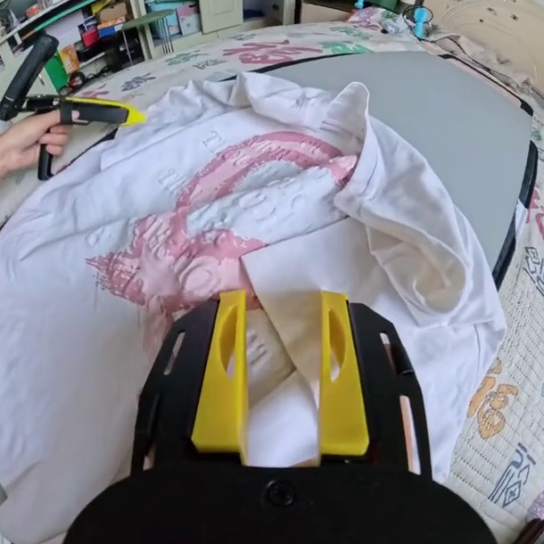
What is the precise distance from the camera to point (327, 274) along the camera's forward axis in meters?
0.320

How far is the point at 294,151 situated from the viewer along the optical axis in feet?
1.411

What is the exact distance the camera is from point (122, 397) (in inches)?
9.94

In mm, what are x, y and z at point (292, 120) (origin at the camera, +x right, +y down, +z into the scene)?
(38, -313, 472)

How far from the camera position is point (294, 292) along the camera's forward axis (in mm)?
304

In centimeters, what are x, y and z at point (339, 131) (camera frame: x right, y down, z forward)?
(13.6, -29.6, 47.4)

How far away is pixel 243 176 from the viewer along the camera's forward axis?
40.0cm

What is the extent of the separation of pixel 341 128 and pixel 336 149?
77mm

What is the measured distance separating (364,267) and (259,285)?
141 millimetres

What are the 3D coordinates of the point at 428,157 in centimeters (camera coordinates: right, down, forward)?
(32.8, -25.5, 44.9)

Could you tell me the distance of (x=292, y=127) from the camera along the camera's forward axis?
47.3cm

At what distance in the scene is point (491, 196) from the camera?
0.404 meters

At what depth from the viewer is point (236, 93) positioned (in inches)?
21.04

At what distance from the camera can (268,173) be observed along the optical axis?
40.5 cm
